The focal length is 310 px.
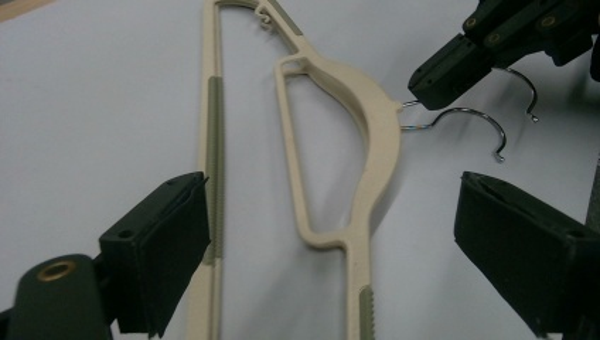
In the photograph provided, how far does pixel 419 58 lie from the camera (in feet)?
0.866

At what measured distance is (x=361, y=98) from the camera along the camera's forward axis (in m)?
0.218

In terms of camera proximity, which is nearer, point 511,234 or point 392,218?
point 511,234

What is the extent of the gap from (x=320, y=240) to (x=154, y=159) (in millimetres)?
121

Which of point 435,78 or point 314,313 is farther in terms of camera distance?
point 435,78

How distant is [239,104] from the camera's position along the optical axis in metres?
0.232

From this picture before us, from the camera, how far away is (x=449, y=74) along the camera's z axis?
0.172 m

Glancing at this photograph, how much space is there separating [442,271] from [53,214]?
220 millimetres

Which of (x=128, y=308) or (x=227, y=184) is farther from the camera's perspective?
(x=227, y=184)

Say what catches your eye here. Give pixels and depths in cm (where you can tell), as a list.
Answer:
- metal hook (464, 109): 22.5 cm
- hanger (378, 121)

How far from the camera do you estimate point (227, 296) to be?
0.151 m

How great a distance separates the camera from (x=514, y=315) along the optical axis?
146mm

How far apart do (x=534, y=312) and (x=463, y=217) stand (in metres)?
0.029

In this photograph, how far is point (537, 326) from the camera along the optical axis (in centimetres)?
6.8

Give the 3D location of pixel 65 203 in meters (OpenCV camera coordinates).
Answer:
(-0.141, 0.020, 0.182)

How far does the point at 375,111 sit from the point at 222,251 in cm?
13.4

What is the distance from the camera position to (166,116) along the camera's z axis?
22.4 centimetres

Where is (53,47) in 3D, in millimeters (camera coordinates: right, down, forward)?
(-225, -112, 277)
